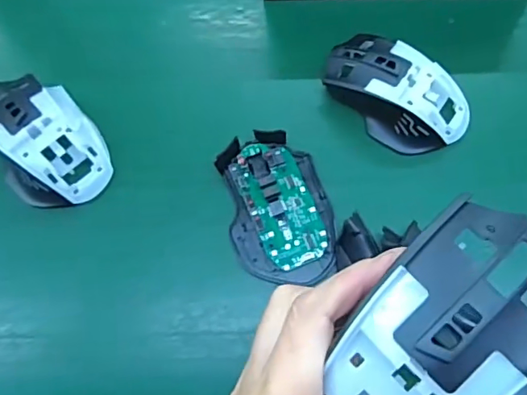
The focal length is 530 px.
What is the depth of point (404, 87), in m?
0.382
